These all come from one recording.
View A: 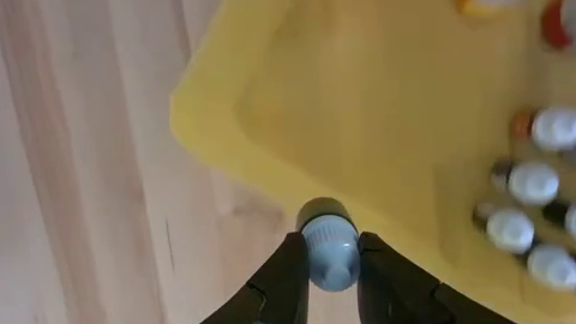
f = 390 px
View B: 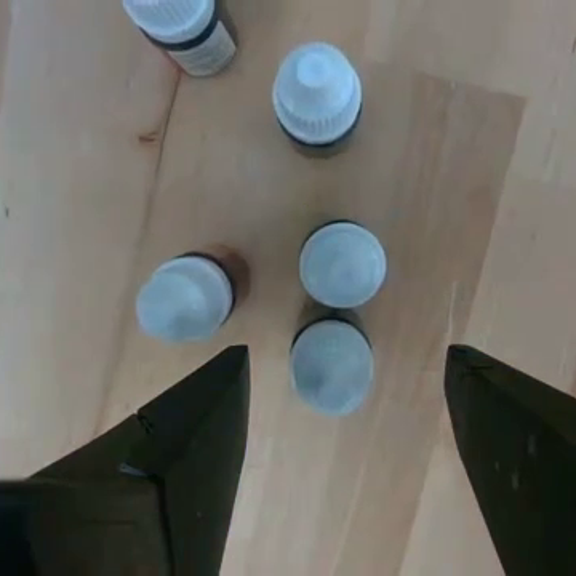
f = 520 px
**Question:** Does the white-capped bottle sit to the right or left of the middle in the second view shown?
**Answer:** left

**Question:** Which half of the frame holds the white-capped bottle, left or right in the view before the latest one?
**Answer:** right

